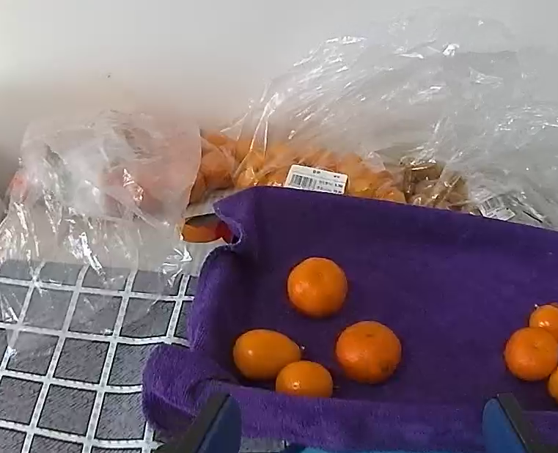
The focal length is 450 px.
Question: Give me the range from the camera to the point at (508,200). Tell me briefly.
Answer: Estimated at 40.0 centimetres.

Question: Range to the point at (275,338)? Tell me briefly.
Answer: Close to 26.4 centimetres.

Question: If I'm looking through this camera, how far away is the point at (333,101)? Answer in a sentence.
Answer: That's 43.6 centimetres.

